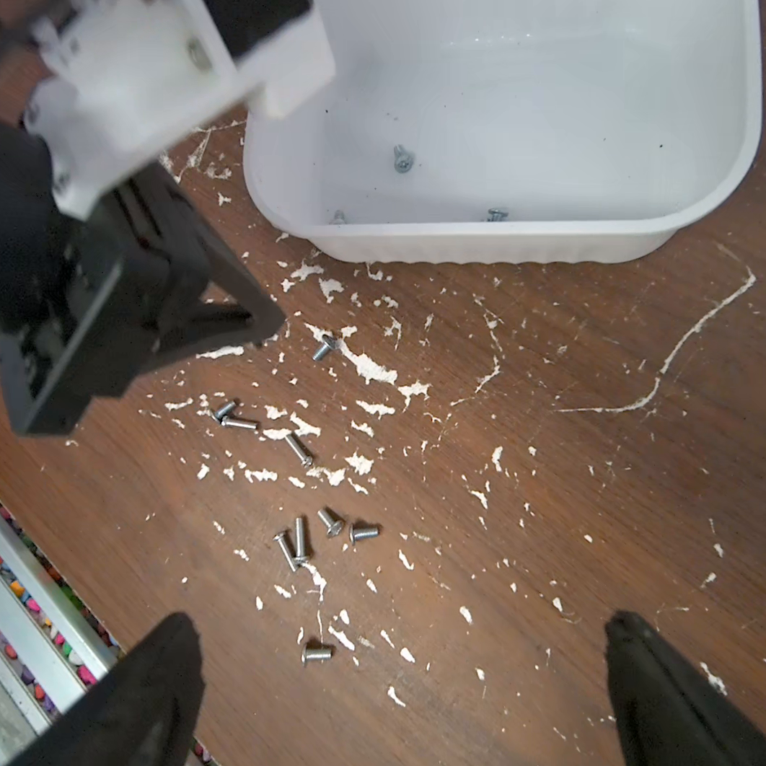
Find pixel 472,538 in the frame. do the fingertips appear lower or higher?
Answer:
Lower
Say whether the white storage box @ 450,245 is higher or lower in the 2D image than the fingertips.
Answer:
Higher
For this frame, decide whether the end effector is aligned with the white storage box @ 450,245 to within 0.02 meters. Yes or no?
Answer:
No
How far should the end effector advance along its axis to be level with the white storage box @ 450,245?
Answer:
Roughly 18.6 centimeters
